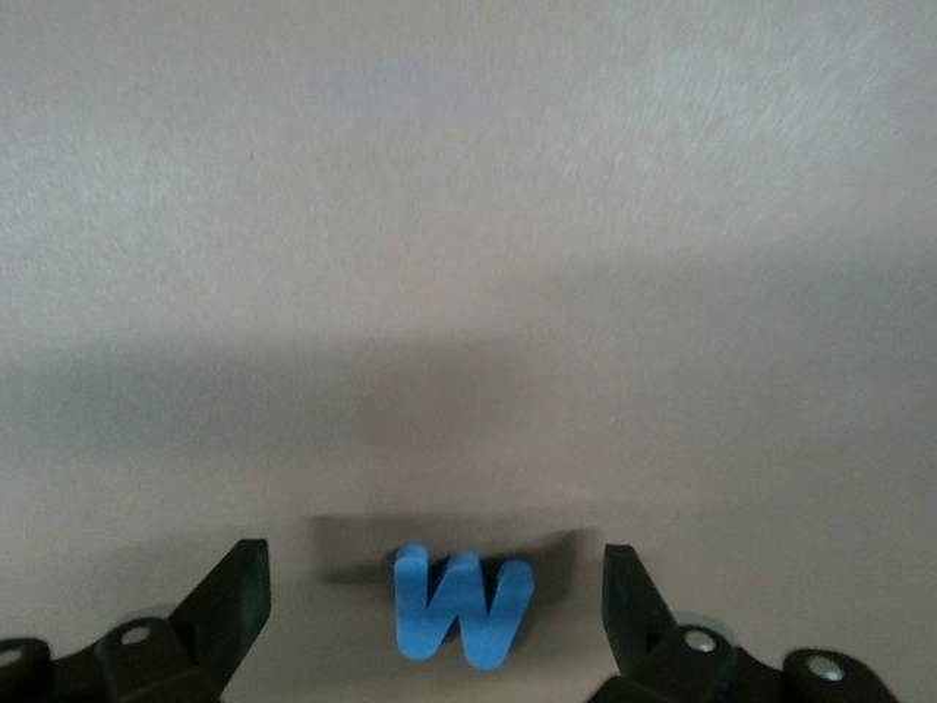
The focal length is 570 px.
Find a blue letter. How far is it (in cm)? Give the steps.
Position in the image: (425, 621)
Endpoints: (395, 598), (521, 617)
Size in the image = sqrt((521 - 395)**2 + (617 - 598)**2) = 127 px
Actual size ~ 3.4 cm
Distance from the camera = focal length * actual size / size in the image = 570 * 3.4 / 127 = 15.3 cm
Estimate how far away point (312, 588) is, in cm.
15.9
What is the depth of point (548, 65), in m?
0.13
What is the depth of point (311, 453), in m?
0.15
